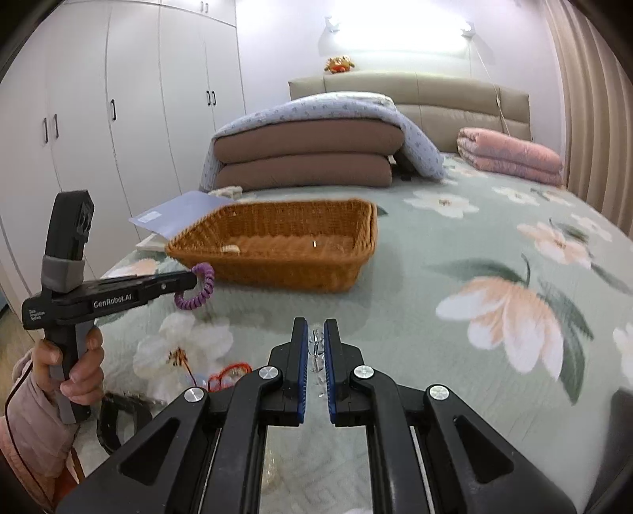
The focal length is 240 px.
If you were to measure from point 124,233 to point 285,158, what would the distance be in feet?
3.160

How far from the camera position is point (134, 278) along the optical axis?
0.675 ft

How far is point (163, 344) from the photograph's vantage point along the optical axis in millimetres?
233

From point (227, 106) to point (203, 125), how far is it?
1.190 feet

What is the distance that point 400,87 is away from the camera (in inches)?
50.71

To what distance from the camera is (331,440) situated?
143mm

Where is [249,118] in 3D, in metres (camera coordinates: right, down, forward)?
(-0.218, -0.478, 0.677)

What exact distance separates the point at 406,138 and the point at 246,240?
562 millimetres

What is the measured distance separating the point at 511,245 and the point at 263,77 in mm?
2236

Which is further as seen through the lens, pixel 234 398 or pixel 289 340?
pixel 289 340

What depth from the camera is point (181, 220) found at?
496mm

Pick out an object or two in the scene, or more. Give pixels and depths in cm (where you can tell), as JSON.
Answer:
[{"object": "pink blanket", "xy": [510, 157], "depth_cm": 85.2}, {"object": "black watch", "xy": [115, 419]}, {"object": "basket", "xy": [277, 273], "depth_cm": 27.5}, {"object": "purple coil", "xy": [198, 290]}, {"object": "clear crystal bead bracelet", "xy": [316, 357]}, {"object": "red cord bracelet", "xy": [227, 373]}]

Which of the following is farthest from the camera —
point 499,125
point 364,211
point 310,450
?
point 499,125

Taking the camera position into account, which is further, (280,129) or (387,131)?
(280,129)

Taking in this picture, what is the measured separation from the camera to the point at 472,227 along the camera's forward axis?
405 mm

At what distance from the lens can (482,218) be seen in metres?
0.445

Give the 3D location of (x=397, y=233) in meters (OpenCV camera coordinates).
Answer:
(0.143, -0.053, 0.410)

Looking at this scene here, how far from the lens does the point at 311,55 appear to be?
1.452 metres
